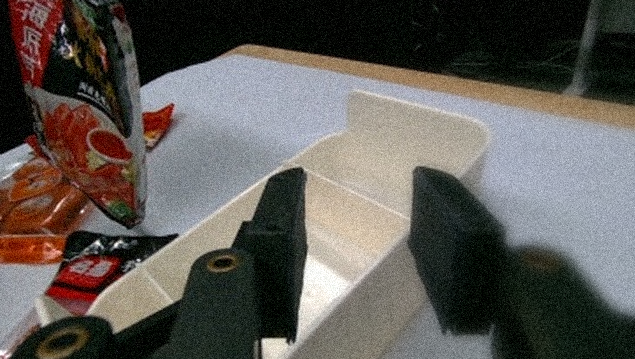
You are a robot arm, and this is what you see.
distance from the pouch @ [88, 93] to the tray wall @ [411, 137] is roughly 0.231 meters
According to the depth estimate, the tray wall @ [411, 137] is 0.269 meters from the camera.
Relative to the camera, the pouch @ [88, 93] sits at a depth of 0.271 meters.
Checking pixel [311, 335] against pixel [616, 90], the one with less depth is pixel [311, 335].
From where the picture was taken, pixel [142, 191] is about 0.311 meters away.
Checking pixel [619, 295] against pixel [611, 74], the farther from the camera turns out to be pixel [611, 74].
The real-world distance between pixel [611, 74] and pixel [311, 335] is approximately 1.976 meters.
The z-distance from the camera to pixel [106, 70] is 0.255 meters.
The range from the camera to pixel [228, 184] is 0.386 meters.
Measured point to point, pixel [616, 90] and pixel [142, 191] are 1.824 meters apart.
